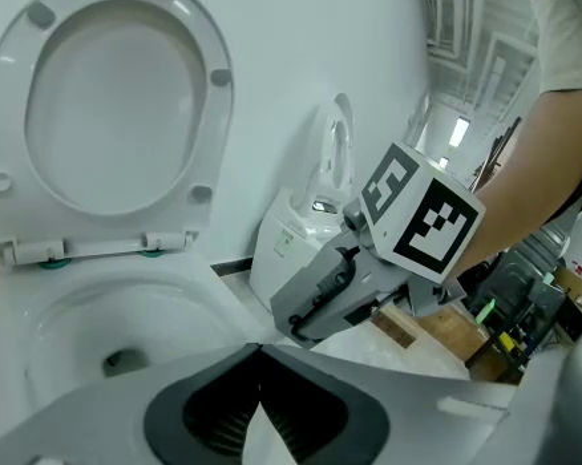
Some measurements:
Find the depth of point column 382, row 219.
0.137 m
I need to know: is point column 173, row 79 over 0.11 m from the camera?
yes
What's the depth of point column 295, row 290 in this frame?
0.207 m
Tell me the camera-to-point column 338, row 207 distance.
1.009 m
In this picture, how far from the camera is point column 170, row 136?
0.257 m
